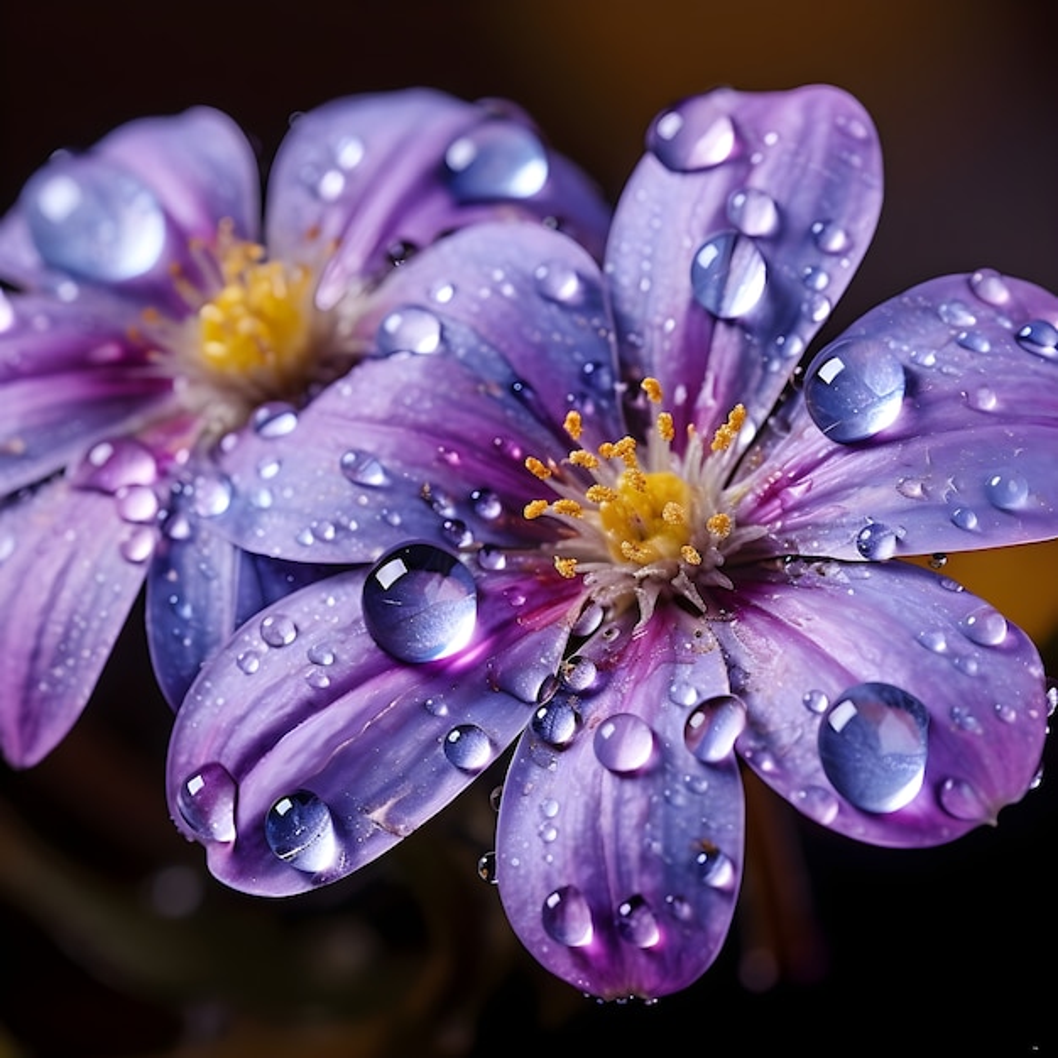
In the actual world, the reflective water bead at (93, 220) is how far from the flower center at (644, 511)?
2.4 centimetres.
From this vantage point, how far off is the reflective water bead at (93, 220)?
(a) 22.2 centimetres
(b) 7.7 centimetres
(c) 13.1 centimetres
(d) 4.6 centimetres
(b) 7.7 centimetres
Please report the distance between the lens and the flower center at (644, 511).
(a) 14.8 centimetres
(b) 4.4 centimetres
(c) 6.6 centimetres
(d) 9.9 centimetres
(c) 6.6 centimetres
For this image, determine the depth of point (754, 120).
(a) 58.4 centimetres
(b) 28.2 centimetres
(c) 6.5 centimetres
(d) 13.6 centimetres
(c) 6.5 centimetres
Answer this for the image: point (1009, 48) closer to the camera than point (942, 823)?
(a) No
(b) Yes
(a) No
